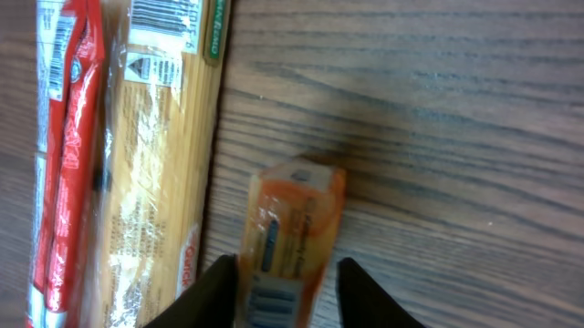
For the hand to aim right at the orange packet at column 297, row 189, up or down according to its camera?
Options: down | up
up
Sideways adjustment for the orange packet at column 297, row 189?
right 0.1 in
